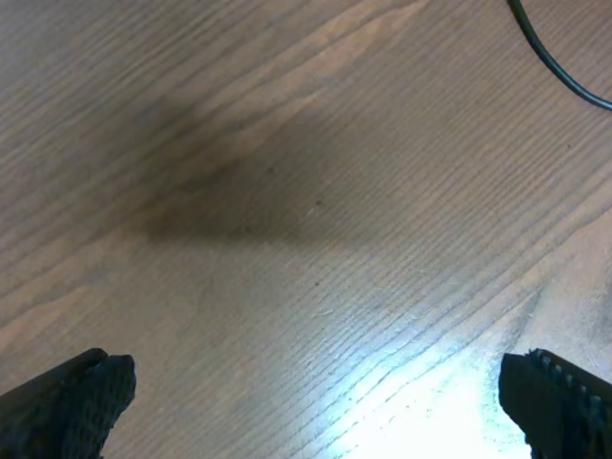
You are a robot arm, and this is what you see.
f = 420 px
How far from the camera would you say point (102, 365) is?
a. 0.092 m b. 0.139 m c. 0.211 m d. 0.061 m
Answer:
a.
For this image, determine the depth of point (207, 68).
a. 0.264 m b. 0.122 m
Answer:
a.
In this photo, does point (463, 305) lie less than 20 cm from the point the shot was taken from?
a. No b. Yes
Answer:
a.
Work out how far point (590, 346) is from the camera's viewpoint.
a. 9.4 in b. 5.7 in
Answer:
a.
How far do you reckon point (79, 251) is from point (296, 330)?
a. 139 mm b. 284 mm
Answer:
a.
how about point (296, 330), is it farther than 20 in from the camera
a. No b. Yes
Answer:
a.
